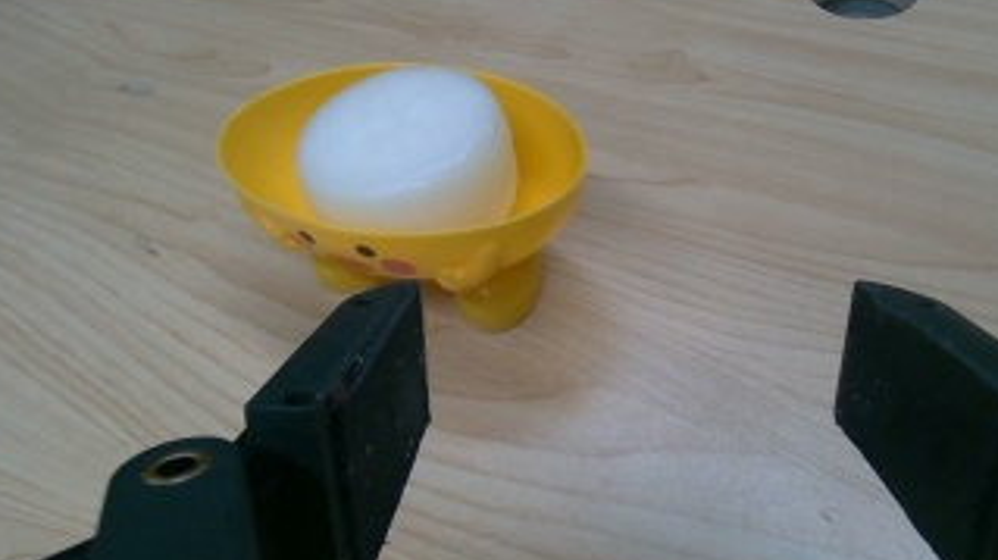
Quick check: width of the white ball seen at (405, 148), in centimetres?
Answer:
6.3 centimetres
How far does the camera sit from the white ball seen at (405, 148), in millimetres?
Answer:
194 millimetres
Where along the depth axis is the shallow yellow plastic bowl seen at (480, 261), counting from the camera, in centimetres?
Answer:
19.4 centimetres
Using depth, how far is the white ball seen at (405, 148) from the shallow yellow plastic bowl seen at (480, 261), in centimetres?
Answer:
3.9 centimetres
